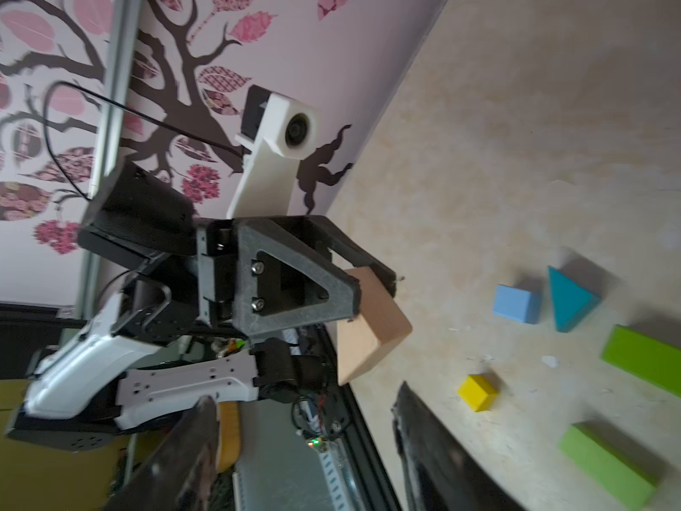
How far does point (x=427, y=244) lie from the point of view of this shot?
0.439 m
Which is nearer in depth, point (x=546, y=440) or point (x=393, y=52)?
point (x=546, y=440)
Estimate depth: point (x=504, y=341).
0.341 m
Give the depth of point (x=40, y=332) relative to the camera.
0.570 m
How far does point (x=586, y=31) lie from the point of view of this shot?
0.334 m
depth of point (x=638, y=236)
0.279 m
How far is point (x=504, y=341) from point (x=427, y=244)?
0.151 m
